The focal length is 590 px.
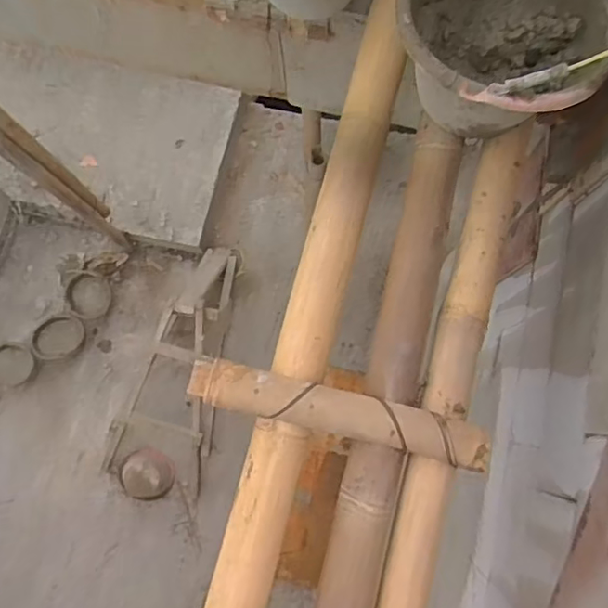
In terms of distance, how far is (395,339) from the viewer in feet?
2.841

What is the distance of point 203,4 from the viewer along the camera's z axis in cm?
108.9

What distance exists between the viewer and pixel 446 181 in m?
0.920

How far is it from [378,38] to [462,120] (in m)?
0.194

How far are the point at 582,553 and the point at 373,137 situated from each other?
69.2 cm

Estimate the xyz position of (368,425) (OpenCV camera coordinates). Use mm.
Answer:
(91, 169, 838)

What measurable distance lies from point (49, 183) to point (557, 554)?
2.350m

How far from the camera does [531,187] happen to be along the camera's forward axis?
144.5cm

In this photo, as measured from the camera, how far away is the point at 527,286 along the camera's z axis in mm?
1397

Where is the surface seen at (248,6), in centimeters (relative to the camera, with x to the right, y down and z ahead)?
(-10.3, -54.9, 107.1)

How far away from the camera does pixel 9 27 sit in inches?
52.21

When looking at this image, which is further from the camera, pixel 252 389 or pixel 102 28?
pixel 102 28

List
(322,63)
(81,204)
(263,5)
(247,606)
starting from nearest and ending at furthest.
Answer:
(247,606) → (263,5) → (322,63) → (81,204)

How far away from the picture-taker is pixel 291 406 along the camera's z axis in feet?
2.776

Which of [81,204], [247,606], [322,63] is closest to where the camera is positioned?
[247,606]

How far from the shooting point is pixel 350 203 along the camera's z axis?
909mm

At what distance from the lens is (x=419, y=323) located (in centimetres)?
89.7

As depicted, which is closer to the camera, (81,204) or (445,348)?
(445,348)

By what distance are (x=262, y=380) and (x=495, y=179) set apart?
472 millimetres

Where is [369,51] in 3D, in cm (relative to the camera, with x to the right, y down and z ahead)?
(10.5, -40.3, 92.4)

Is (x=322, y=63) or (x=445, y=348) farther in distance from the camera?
(x=322, y=63)

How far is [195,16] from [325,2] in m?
0.281

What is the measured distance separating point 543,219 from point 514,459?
21.50 inches
